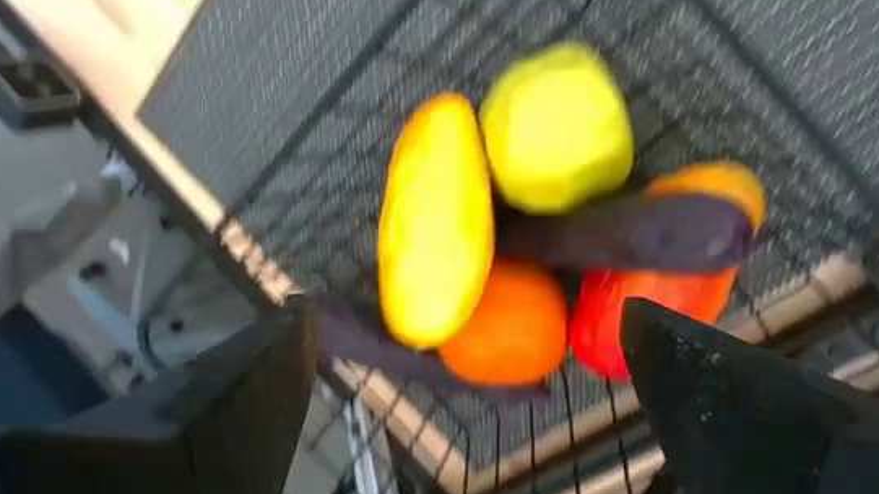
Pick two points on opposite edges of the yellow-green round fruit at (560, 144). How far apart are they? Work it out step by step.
Actual size ≈ 6.9 cm
Edge pixels: (521, 61), (586, 199)
Apparent size = √((586 - 521)² + (199 - 61)²) = 153 px
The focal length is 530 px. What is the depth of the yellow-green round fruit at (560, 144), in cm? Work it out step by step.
Depth = focal length · actual size / apparent size = 530 · 6.9 / 153 = 23.9 cm
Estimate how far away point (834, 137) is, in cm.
25.2
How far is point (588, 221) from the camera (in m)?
0.237
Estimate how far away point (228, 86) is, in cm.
34.4
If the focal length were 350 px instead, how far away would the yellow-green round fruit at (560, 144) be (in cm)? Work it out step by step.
Depth = focal length · actual size / apparent size = 350 · 6.9 / 153 = 15.8 cm
